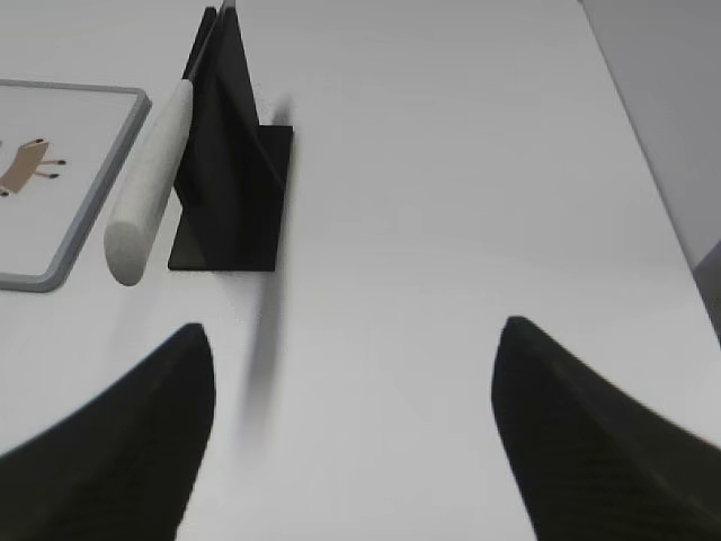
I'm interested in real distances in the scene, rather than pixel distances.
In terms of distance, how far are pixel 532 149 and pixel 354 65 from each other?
0.649 feet

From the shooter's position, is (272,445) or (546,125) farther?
(546,125)

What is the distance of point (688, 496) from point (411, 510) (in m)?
0.287

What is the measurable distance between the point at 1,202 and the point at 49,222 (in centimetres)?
4.9

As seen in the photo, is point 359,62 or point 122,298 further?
point 359,62

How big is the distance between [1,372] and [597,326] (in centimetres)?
40.4

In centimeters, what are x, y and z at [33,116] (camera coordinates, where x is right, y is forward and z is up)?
(-29.8, 50.4, 12.0)

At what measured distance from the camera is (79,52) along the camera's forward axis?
566 millimetres

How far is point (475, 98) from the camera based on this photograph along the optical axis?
1.743 feet

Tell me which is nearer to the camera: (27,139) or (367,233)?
(367,233)

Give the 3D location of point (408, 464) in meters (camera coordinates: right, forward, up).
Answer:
(0.028, 0.335, -0.130)

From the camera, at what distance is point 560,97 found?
532mm

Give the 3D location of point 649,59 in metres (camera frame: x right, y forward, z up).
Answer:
(0.252, 0.489, 0.167)

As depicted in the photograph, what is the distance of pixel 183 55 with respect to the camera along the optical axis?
0.564 meters

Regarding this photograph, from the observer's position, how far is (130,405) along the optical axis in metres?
0.083

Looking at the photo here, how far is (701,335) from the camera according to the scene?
0.384 m

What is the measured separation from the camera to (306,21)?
603 mm

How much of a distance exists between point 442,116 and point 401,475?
0.322m

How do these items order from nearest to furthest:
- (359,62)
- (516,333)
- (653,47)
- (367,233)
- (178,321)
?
(516,333), (178,321), (367,233), (653,47), (359,62)

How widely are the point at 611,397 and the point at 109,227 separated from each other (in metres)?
0.228

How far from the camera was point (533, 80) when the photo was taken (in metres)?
0.547

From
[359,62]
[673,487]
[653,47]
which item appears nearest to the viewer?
[673,487]

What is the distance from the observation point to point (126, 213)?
0.252m
